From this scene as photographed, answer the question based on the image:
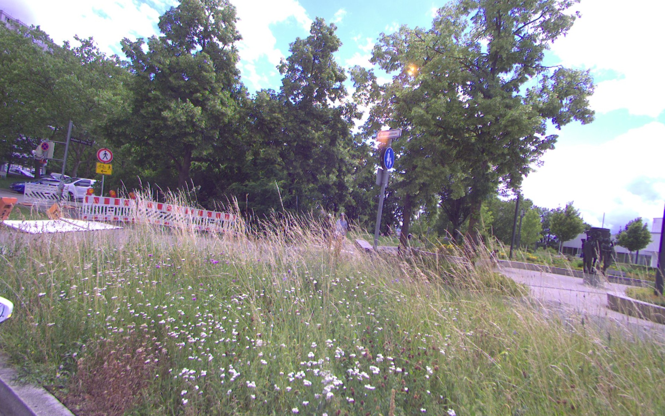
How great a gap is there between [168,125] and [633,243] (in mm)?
38676

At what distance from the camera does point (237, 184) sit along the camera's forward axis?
59.5 feet

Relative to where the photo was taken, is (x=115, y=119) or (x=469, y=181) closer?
(x=469, y=181)

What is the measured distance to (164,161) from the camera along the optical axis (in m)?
18.6

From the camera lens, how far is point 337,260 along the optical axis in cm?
532

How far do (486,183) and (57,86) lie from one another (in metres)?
33.6

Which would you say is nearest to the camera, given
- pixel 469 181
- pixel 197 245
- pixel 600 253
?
pixel 197 245

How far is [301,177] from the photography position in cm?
1763

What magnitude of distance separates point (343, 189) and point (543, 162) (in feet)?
49.6

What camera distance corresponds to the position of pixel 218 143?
17.1 meters

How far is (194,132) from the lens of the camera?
1538cm

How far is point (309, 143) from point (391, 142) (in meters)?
12.0

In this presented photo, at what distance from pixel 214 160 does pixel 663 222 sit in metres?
19.4

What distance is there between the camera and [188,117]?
14776mm

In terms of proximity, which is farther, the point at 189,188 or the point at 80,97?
the point at 80,97

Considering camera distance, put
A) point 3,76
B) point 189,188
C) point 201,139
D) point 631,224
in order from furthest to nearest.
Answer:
point 631,224 > point 3,76 > point 189,188 > point 201,139

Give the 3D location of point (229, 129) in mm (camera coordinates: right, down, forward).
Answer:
(-5319, -4277, 17389)

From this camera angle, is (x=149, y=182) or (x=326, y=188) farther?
(x=326, y=188)

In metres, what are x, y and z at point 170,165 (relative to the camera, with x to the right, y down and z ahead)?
(-10.87, -3.31, 22.75)

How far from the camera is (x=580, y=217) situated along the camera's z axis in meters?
31.3

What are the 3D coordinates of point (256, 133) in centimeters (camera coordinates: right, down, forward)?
(-379, -391, 1665)

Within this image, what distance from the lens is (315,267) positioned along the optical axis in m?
5.62

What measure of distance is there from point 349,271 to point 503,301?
214 centimetres
